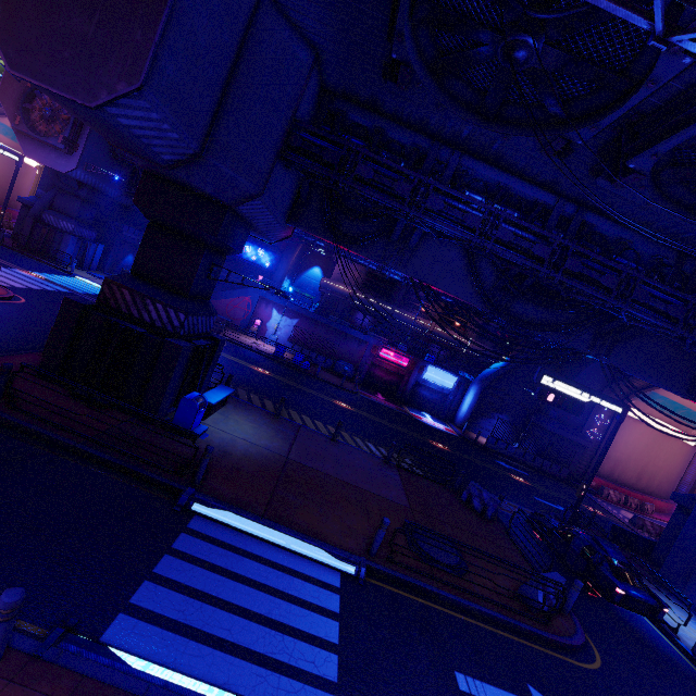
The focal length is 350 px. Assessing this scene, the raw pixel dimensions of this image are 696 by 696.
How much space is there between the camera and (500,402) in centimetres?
3441

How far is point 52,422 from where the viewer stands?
9.03m

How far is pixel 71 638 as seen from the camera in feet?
15.8

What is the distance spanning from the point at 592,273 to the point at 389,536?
35.1ft

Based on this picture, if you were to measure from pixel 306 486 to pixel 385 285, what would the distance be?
32.7 m

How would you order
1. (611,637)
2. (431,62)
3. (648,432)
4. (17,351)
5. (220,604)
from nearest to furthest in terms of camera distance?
(220,604)
(431,62)
(611,637)
(17,351)
(648,432)

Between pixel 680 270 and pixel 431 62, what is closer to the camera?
pixel 431 62

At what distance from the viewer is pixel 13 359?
451 inches

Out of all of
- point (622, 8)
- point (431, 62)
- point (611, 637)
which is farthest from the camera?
point (611, 637)

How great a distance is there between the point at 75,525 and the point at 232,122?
34.5 feet

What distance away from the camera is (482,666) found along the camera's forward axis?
7578mm

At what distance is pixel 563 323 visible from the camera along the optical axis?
48.6 ft

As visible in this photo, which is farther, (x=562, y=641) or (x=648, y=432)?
(x=648, y=432)

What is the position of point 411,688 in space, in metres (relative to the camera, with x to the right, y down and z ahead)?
(1.17, 6.27, 6.40)

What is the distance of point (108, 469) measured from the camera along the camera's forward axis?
863 centimetres

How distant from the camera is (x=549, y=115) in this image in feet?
27.3

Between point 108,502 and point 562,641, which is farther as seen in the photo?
point 562,641

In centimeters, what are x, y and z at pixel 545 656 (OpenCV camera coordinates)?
(492, 769, 868)

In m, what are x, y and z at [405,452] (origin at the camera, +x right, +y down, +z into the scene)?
(3.26, 6.00, 19.89)

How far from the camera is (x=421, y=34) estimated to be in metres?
7.65

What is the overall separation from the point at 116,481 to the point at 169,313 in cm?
543

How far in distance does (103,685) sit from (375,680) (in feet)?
14.4

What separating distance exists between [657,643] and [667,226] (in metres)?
13.9
